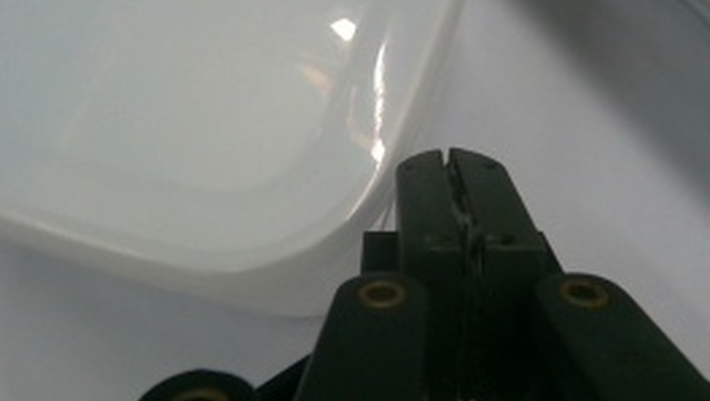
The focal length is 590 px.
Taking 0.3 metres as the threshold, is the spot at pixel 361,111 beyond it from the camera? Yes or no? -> no
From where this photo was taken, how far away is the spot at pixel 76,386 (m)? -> I'd estimate 0.150 metres.
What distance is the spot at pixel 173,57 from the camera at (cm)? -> The spot at pixel 173,57 sits about 18.1 centimetres away.
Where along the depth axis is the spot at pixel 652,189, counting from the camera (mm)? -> I'd estimate 154 millimetres.
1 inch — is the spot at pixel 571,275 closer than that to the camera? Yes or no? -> no
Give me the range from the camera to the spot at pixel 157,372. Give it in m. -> That's 0.150 metres.
